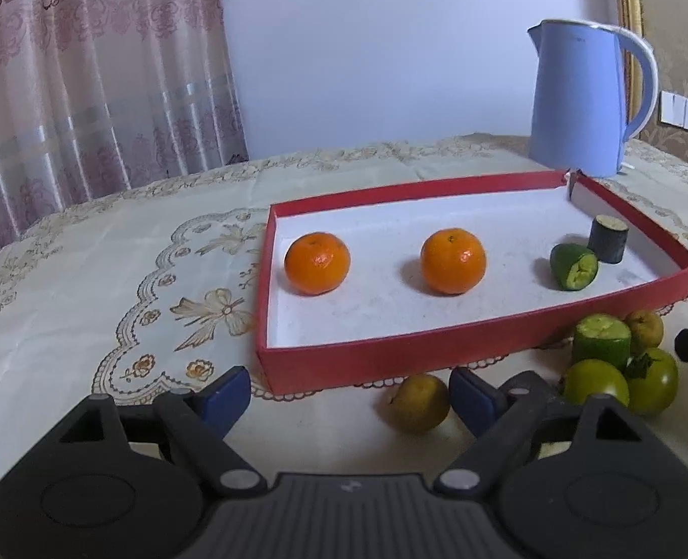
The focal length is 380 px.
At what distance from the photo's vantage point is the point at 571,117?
16.29 inches

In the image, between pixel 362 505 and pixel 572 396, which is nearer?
pixel 362 505

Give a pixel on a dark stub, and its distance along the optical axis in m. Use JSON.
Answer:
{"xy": [608, 237], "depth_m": 0.239}

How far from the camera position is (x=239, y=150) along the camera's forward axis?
4.176ft

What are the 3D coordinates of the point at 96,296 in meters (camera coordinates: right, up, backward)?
(-0.225, -0.015, -0.288)

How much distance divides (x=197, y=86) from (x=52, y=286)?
983mm

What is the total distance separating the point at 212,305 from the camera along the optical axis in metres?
0.260

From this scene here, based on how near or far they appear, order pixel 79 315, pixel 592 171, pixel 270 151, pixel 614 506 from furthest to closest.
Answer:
1. pixel 270 151
2. pixel 592 171
3. pixel 79 315
4. pixel 614 506

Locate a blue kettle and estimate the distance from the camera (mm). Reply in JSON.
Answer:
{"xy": [583, 102], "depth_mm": 396}

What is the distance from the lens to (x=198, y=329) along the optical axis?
0.777 feet

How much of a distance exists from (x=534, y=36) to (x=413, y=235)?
16.25 inches

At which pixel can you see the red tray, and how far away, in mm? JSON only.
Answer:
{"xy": [411, 354], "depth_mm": 177}

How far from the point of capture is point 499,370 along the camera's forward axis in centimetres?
18.4

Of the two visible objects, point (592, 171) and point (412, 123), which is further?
point (412, 123)

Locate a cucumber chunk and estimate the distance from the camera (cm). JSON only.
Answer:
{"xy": [602, 339], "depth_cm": 14.9}

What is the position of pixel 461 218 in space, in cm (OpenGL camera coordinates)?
(10.7, 5.7, -33.0)

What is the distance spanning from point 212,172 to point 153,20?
744 millimetres

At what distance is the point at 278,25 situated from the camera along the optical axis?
990 mm

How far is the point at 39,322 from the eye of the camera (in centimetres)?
26.1

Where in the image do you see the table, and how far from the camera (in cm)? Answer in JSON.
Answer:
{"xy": [84, 314], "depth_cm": 26.6}

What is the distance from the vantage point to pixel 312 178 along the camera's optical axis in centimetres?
48.0

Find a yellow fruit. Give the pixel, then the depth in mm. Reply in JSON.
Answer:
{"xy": [419, 402], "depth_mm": 149}

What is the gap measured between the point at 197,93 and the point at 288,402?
1192mm
